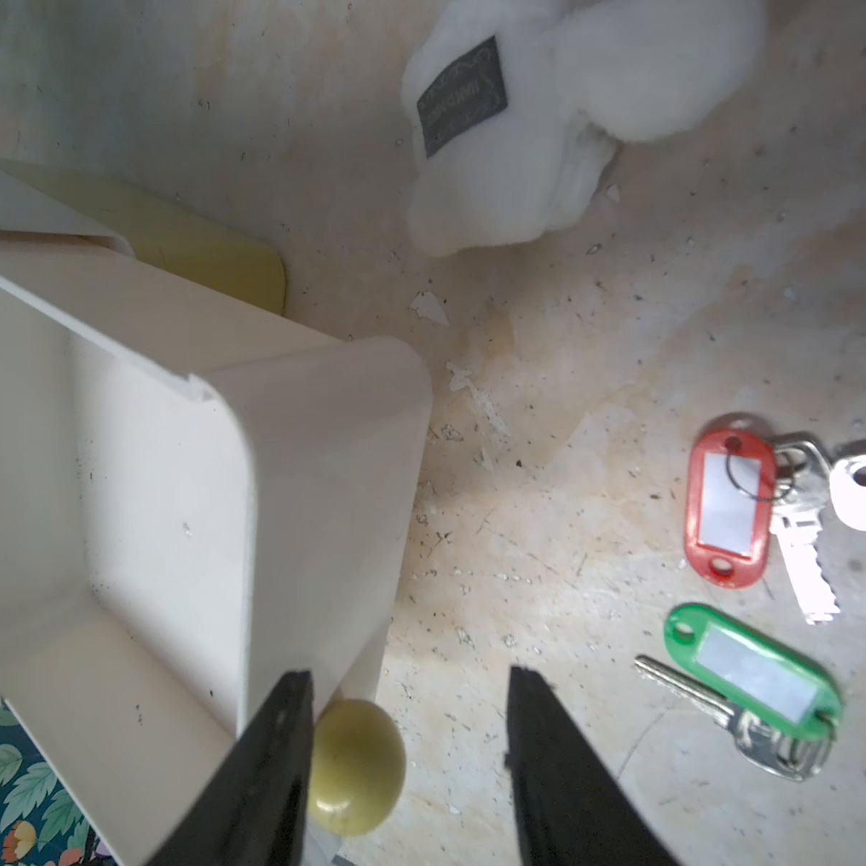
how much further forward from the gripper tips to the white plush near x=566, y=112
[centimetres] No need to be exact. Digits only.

8

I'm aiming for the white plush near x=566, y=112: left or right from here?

right

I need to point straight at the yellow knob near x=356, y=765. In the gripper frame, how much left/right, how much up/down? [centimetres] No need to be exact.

left by 1 / down by 4

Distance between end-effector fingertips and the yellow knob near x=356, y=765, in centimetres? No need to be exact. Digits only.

4

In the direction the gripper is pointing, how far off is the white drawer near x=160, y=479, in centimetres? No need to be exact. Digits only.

11

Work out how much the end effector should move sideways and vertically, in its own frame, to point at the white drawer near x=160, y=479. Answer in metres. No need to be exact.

left by 0.10 / down by 0.02

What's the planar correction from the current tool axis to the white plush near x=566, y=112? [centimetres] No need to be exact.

right by 4 / up by 10

